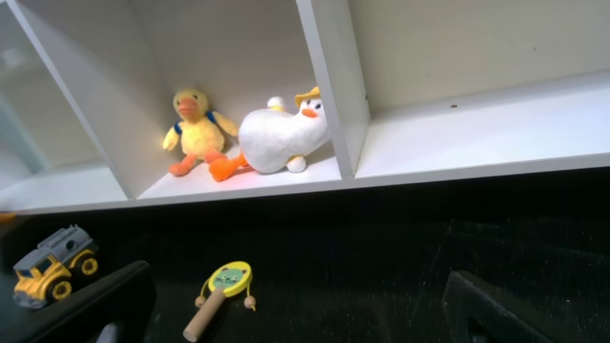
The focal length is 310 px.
Relative to the jaws, the side-to-side position of the white goose plush at pixel x=280, y=136 is 3.0 cm to the left.
Measured from the fingertips, the small yellow rattle drum is 26.9 cm away.
With respect to the gripper tips, the lateral displacement of the yellow duck plush at pixel x=202, y=139 is 15.8 cm to the left.
The forward distance from the fingertips along the tool axis to the white goose plush at pixel x=280, y=136 is 25.4 cm.
